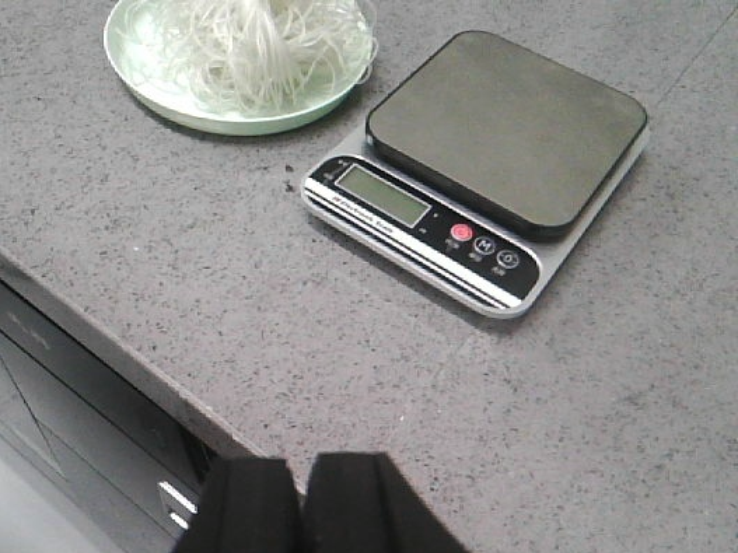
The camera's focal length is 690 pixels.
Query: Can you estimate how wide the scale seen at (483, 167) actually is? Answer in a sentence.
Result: I'd estimate 14.0 cm.
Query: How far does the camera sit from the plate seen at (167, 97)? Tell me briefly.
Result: Close to 45.5 cm.
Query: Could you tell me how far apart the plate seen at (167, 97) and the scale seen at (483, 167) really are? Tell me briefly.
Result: Just about 20.8 cm.
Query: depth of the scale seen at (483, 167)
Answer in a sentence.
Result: Its depth is about 39.7 cm.
